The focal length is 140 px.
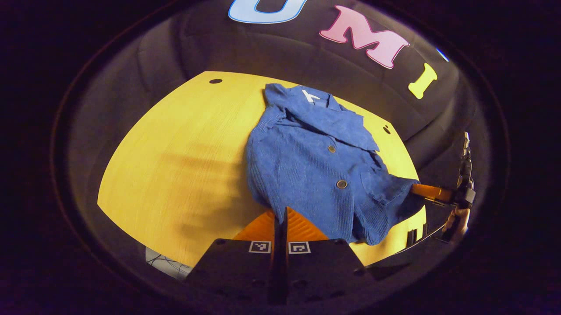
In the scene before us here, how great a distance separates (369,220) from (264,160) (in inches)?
9.97

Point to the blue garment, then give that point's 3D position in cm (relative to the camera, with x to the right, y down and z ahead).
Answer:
[315,162], at (7.9, 0.2, 30.5)

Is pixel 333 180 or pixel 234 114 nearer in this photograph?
pixel 333 180

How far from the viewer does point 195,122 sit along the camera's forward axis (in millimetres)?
300

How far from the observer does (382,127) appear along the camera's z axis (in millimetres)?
561

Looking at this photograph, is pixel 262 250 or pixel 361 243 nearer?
pixel 262 250

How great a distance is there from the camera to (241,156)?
0.276 meters

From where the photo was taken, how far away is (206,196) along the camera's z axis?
0.688 feet

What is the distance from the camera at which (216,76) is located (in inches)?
18.79

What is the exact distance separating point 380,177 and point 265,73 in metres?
0.642

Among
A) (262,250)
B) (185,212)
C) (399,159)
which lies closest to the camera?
(262,250)

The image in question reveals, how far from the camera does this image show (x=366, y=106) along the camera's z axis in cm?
59.9

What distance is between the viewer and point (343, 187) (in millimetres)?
259

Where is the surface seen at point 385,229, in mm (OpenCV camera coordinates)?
(203, 150, 182)

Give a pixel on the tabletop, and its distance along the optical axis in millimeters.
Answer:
(175,153), 238 millimeters

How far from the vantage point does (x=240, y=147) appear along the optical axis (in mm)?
288

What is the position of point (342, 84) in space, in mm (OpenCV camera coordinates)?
(284, -405, 504)

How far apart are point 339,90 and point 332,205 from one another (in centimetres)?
59.8

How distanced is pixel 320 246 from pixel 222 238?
0.569 ft
